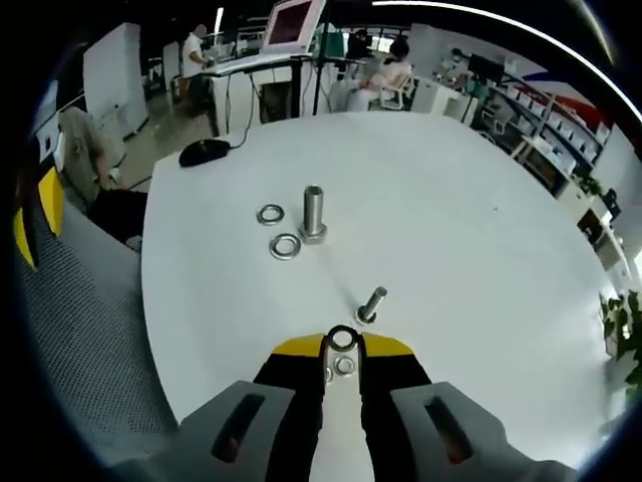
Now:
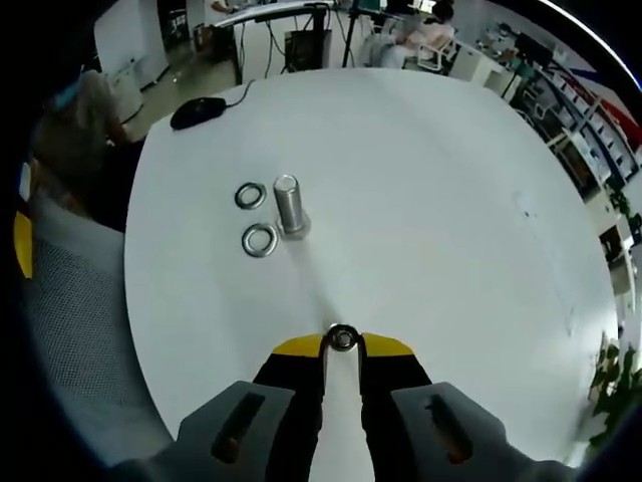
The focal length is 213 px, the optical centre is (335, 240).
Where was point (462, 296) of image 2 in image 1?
[457, 272]
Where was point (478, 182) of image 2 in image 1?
[450, 190]
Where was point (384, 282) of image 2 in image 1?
[393, 267]
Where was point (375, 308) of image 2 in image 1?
[391, 287]
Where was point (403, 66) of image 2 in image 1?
[368, 109]
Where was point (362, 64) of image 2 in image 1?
[332, 110]
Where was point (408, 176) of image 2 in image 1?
[393, 192]
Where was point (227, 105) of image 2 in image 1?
[231, 147]
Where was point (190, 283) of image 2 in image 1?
[220, 288]
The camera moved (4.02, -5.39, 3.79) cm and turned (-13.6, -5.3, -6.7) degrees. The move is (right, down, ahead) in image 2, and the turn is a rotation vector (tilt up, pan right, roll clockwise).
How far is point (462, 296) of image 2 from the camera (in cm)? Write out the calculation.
Match in image 1: (457, 272)
Lens distortion: too large to triangulate
Depth by eye ≈ 19.0 cm
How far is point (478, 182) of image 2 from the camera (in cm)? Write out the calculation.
Match in image 1: (450, 190)
Lens distortion: too large to triangulate
Depth by eye ≈ 26.5 cm
